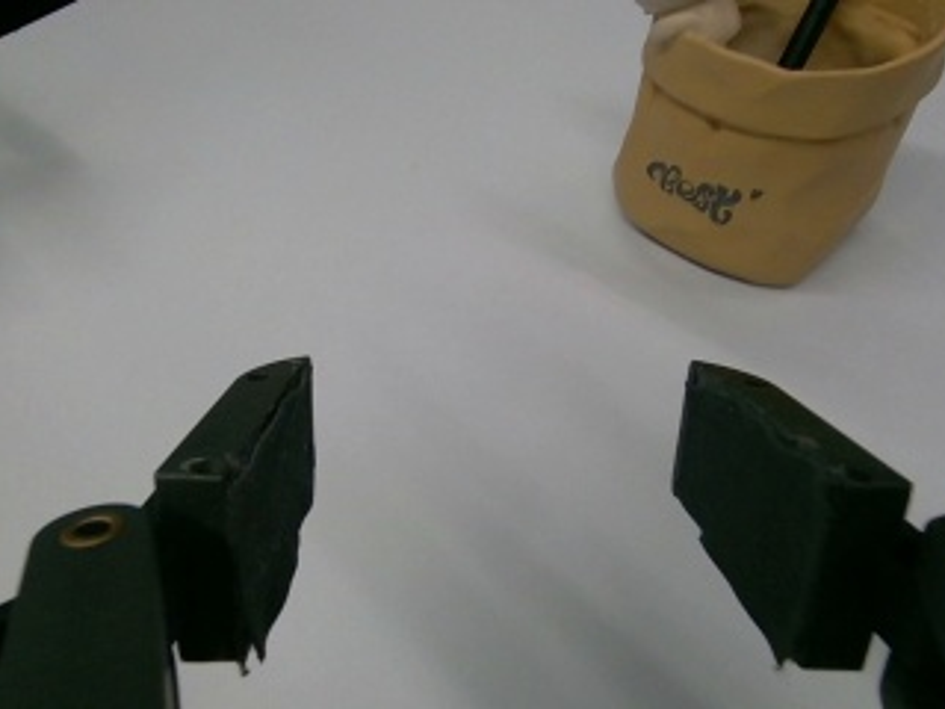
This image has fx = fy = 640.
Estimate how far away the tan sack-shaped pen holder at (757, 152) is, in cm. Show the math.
Actual size ≈ 7.5 cm
Edges: (644, 64), (891, 155)
Size in the image = √((891 − 644)² + (155 − 64)²) = 263 px
Depth = focal length × actual size / size in the image = 640 × 7.5 / 263 = 18.3 cm
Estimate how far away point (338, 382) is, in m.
0.223
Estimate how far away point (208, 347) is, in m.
0.247
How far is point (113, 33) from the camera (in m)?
0.459
